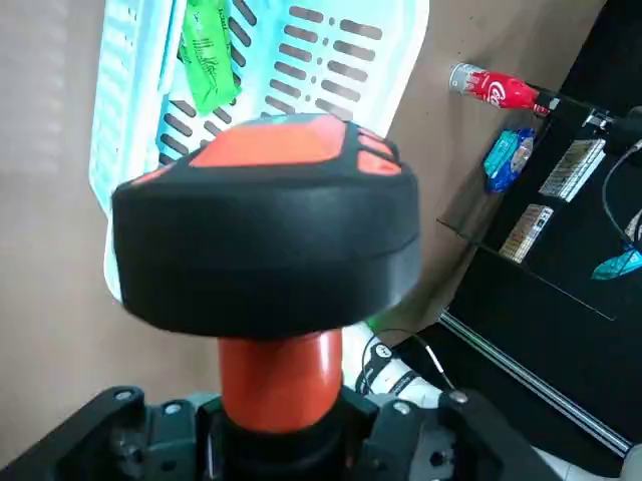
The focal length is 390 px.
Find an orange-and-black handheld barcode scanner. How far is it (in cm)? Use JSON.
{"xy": [264, 243], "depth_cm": 6.7}
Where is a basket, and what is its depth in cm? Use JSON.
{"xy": [339, 59], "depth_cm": 40.4}
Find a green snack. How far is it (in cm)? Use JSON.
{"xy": [204, 49], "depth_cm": 38.7}
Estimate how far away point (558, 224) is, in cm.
101.8
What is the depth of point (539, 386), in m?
1.25
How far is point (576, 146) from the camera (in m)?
0.97
